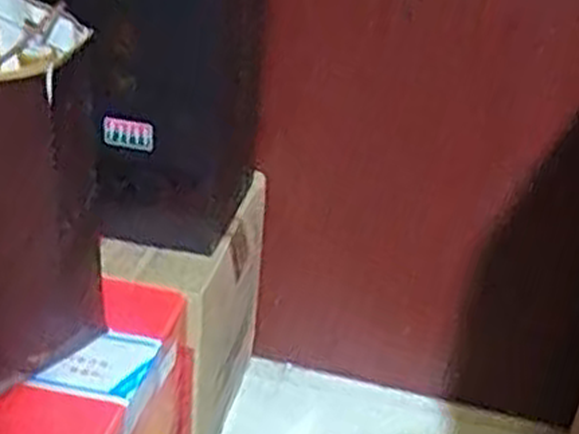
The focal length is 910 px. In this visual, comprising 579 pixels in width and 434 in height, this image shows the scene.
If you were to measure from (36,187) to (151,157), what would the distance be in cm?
25.7

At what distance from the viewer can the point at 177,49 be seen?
0.838 meters

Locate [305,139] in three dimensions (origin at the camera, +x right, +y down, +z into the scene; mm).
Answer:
(22, -105, 1231)

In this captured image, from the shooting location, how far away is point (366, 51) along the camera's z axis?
110.0 centimetres

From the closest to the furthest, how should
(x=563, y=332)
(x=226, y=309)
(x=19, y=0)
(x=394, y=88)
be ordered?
(x=19, y=0) → (x=226, y=309) → (x=394, y=88) → (x=563, y=332)

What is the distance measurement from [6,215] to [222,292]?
38.8 cm

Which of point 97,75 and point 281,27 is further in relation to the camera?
point 281,27

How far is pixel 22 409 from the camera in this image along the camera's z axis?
0.722m

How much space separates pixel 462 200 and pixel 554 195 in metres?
0.115

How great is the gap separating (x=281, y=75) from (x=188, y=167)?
333 millimetres

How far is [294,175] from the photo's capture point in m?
1.282

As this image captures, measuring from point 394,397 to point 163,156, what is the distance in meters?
0.508

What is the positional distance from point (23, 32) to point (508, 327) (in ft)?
2.754

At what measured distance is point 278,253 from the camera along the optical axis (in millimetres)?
1388

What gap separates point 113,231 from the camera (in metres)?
0.929

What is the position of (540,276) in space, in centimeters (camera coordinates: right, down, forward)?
(34.1, 8.0, 124.5)

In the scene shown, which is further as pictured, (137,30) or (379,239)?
(379,239)

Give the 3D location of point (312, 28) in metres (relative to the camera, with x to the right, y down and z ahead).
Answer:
(0.027, -0.225, 1.096)

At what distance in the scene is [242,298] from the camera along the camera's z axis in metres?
1.055

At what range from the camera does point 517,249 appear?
4.020 ft

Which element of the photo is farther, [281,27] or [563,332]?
[563,332]

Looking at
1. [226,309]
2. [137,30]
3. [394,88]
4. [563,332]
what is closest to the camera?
[137,30]

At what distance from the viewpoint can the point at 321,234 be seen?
1349 millimetres
